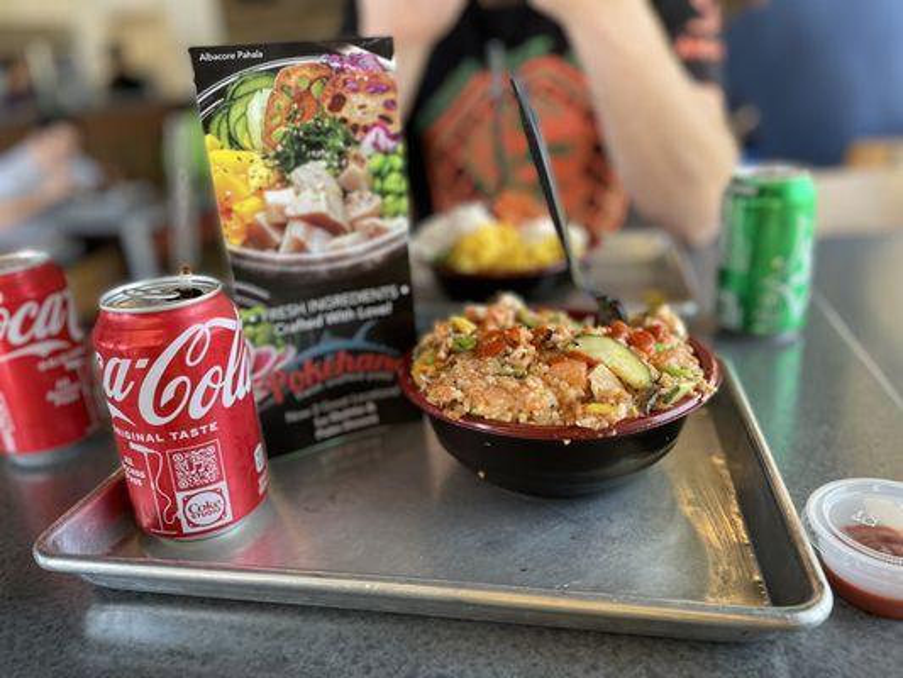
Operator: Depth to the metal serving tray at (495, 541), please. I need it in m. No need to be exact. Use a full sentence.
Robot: The metal serving tray at (495, 541) lies at roughly 0.54 m from the camera.
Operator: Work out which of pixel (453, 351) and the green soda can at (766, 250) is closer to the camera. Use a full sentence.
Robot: Looking at pixel (453, 351) and the green soda can at (766, 250), the camera sits closer to pixel (453, 351).
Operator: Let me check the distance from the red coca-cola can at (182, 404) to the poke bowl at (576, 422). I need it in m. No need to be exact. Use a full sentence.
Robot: The red coca-cola can at (182, 404) and the poke bowl at (576, 422) are 0.20 m apart.
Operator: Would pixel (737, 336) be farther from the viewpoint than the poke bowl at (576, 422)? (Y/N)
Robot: Y
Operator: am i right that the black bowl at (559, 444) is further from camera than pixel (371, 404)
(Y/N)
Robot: N
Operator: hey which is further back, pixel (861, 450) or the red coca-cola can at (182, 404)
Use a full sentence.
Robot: In this photo, of pixel (861, 450) and the red coca-cola can at (182, 404), the more distant one is pixel (861, 450).
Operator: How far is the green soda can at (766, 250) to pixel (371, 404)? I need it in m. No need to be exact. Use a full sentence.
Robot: distance from the green soda can at (766, 250) to pixel (371, 404) is roughly 0.30 m
